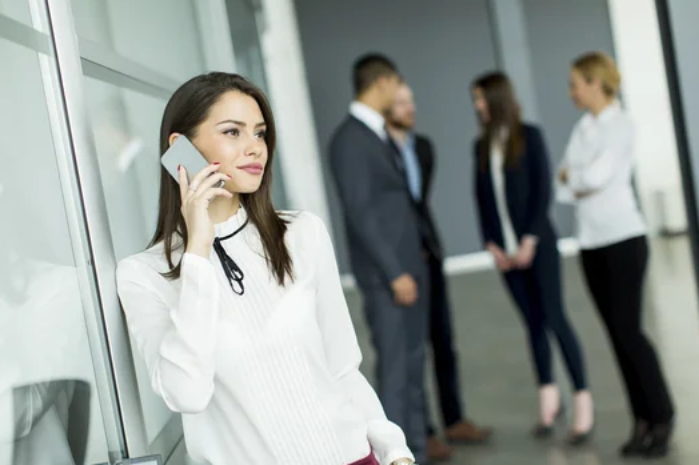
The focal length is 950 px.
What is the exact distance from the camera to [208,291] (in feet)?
5.11

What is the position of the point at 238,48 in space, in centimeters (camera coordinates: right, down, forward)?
(-54, -89, 459)

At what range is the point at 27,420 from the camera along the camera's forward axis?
139cm

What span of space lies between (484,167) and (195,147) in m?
3.54

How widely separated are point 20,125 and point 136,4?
1.13 meters

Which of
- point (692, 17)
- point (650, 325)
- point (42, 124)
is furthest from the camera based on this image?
point (650, 325)

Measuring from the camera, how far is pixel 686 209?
4156 mm

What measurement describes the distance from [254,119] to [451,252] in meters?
10.5

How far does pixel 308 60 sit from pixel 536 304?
759 centimetres

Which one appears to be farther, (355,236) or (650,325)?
(650,325)

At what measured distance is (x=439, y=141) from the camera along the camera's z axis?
1202 cm

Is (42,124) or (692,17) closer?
(42,124)

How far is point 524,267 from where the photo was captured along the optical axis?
5023 mm

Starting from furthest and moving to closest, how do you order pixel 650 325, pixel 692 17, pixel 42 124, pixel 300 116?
pixel 300 116
pixel 650 325
pixel 692 17
pixel 42 124

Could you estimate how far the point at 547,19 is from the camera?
11.9m

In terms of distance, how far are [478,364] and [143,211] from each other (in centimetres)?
519

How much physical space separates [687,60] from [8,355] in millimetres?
3394

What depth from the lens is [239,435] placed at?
67.2 inches

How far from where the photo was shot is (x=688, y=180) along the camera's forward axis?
408 cm

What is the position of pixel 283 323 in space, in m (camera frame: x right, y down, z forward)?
(-0.12, 0.17, 1.73)

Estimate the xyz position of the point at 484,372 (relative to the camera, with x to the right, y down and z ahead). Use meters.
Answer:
(0.98, 1.02, 6.89)

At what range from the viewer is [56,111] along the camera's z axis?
1565mm

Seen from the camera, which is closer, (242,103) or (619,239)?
(242,103)
